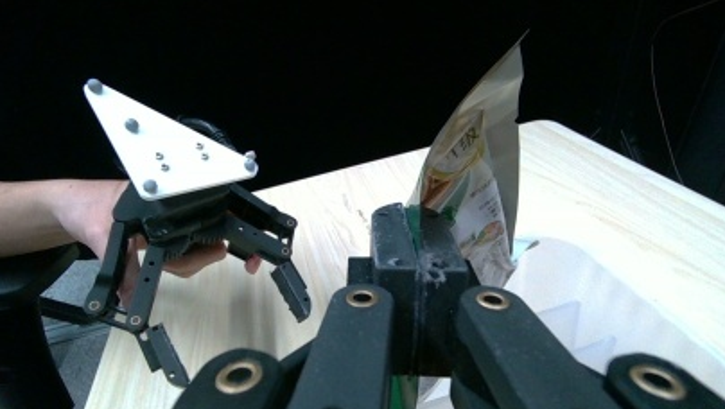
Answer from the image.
1. The surface at (157, 97) or the surface at (15, 280), which one's closer?
The surface at (15, 280)
2. Where along the depth axis is the surface at (366, 223), counting from the camera? In m, please.
0.440 m
3. How much more depth does the surface at (684, 126) have than the surface at (183, 259)? In m, please.
0.852 m
4. In three-dimensional space, how far apart are the surface at (15, 280) and the surface at (157, 97)? In m, please.
0.640 m
5. Need depth of the surface at (33, 142) from the camera. In m, please.
0.897 m
6. Please tell me the depth of the surface at (209, 244) as seen from the camera. In m, please.
0.300 m
